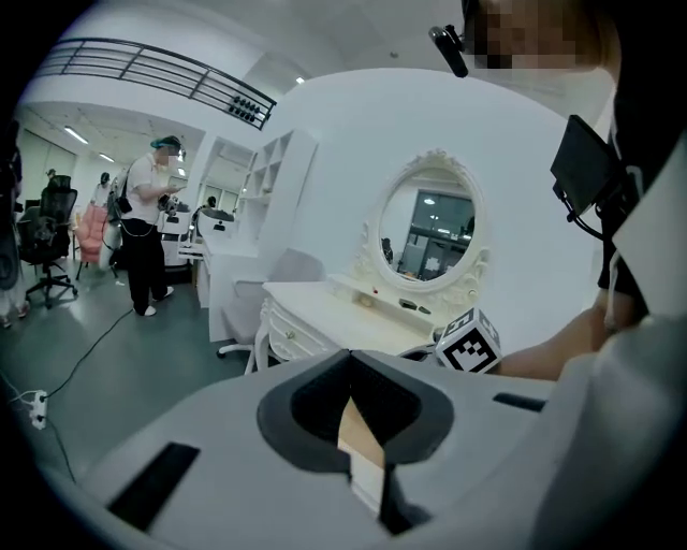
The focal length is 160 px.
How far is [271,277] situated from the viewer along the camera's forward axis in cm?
125.2

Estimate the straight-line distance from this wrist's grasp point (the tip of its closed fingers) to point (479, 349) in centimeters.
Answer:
15.8

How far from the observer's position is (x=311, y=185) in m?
1.230

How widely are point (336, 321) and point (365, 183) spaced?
2.735 feet

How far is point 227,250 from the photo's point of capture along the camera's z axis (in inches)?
42.81

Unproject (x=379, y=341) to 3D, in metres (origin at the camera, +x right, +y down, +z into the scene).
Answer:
(0.108, 0.219, 0.491)

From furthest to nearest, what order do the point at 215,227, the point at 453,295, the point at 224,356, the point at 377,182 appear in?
1. the point at 215,227
2. the point at 224,356
3. the point at 377,182
4. the point at 453,295

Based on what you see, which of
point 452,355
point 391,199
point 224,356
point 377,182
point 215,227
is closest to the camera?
point 452,355

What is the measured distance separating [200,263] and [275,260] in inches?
35.23

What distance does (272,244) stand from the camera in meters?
1.244

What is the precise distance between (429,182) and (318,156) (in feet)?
3.355

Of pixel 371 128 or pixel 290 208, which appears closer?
pixel 371 128

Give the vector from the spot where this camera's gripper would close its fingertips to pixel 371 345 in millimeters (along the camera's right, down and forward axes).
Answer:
(70, 162, 345)

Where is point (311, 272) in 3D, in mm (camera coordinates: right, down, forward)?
(-231, -5, 1084)

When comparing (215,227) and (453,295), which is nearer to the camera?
(453,295)

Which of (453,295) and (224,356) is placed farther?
(224,356)

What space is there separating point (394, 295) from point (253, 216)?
65.42 inches

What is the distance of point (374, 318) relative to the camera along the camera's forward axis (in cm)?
66.0

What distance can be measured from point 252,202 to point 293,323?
160.5cm

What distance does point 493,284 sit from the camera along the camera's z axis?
53.3 centimetres

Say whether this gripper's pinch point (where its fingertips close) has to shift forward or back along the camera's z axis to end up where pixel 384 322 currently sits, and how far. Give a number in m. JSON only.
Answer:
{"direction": "forward", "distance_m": 0.534}

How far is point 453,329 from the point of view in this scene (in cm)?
19.2

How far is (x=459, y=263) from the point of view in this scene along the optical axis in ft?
1.897

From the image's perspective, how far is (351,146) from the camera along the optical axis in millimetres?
1009

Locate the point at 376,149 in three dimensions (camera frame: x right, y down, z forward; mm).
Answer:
(196, -796, 888)

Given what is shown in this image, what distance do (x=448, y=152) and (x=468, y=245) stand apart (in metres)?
0.455

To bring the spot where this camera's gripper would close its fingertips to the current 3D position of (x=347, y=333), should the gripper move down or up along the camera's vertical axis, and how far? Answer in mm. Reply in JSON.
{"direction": "down", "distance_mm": 137}
